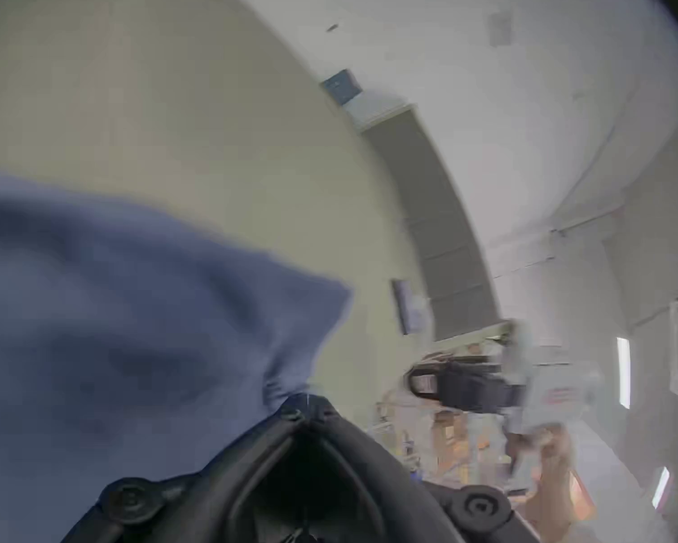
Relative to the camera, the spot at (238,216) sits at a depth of 8 inches.
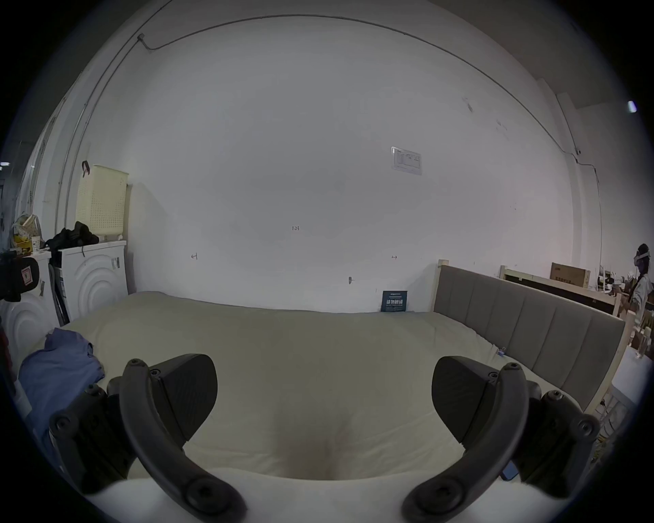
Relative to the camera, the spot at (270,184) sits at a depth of 40 inches.
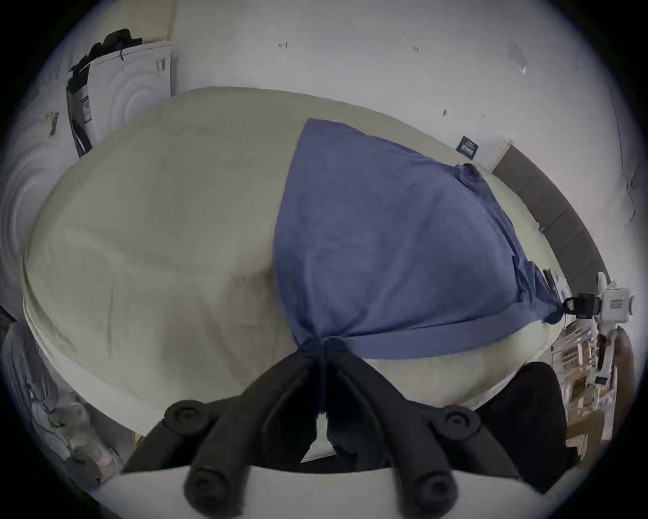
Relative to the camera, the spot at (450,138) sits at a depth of 36 inches.
